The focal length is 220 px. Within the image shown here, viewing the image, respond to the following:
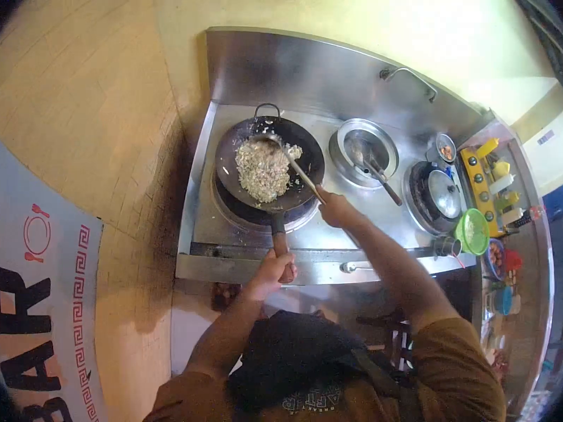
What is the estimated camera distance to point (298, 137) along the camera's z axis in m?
0.746

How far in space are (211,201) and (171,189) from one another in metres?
0.512

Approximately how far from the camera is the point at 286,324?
66.3 cm

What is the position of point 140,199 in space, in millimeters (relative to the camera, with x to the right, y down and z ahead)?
(-554, -44, 722)

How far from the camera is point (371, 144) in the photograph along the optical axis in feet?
2.988

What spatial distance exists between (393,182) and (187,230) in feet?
2.824

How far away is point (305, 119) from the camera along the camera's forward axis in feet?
2.952

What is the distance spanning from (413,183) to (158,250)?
122.9 centimetres

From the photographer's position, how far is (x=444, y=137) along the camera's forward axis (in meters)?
0.871

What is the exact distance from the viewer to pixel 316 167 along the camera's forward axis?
70.5cm

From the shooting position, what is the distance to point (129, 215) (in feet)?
2.122

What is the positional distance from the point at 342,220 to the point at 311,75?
849mm

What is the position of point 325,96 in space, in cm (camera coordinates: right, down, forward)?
(21.5, -56.2, 94.5)

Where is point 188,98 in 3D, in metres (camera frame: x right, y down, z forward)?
(-0.471, -0.566, 0.917)

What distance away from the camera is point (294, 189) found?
2.446ft

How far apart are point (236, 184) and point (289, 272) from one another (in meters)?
0.328

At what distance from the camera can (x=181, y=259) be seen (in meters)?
0.602

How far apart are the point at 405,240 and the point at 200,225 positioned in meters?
0.794
